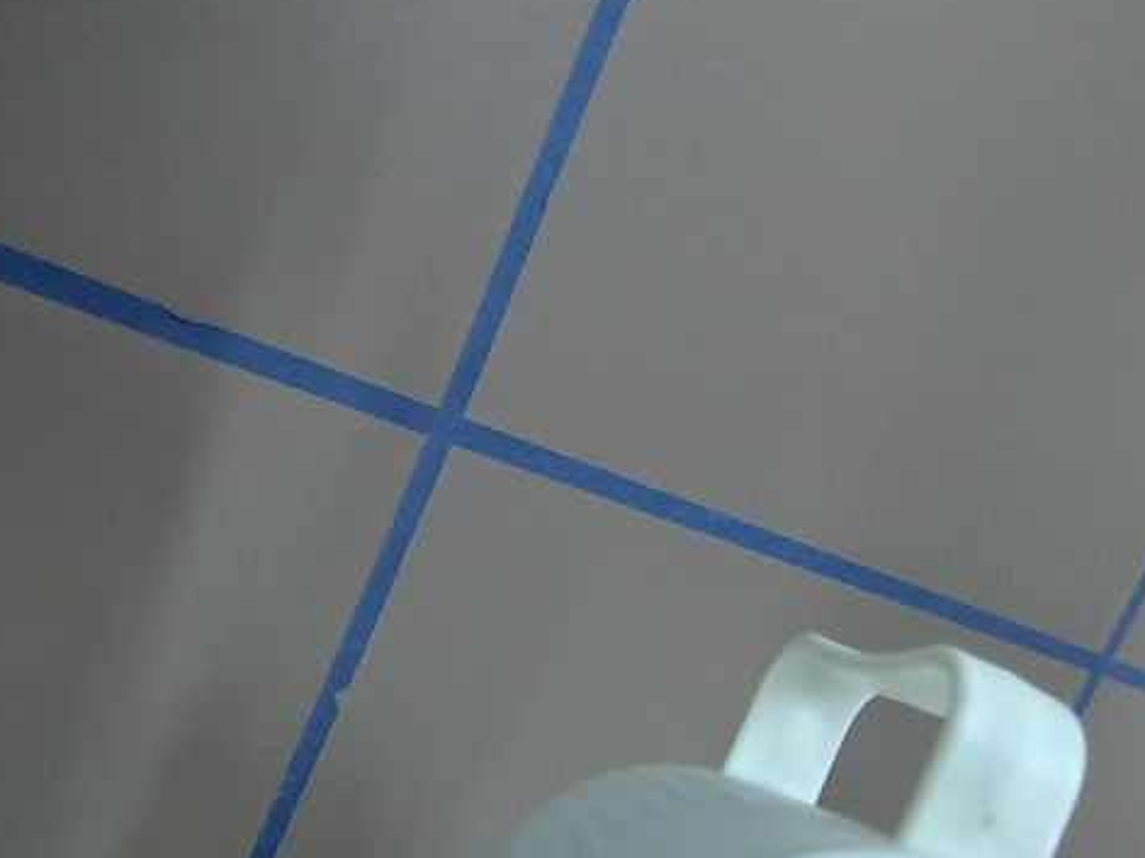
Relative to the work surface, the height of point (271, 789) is 0 mm.
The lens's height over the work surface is 341 mm.
